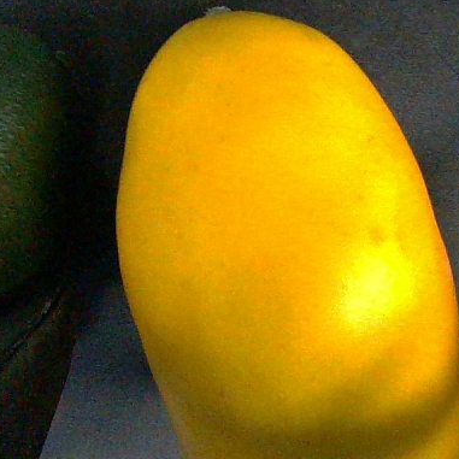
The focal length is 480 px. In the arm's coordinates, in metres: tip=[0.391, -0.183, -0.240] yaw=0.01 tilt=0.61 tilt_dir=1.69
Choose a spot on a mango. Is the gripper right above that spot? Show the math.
Mango: pixel (286, 242)
Spot straight below the gripper: (263, 283)
Error right in the image ~ 0.003 m
Error up in the image ~ 0.011 m
Image right, in the arm's axes = (cos(yaw), sin(yaw)) = (cos(0.01), sin(0.01)) = (1.000, 0.010)
Image up, in the arm's axes = (-sin(yaw), cos(yaw)) = (-0.010, 1.000)
Move = error right * image right + error up * image up = 0.003 * (1.000, 0.010) + 0.011 * (-0.010, 1.000) = (0.003, 0.011) m
Goal = tip + move = (0.391, -0.183) + (0.003, 0.011) = (0.394, -0.172) m
Length of the move = sqrt(0.003**2 + 0.011**2) = 0.011 m
Lined up (within 0.02 m)? 0.011 < 0.02, so yes
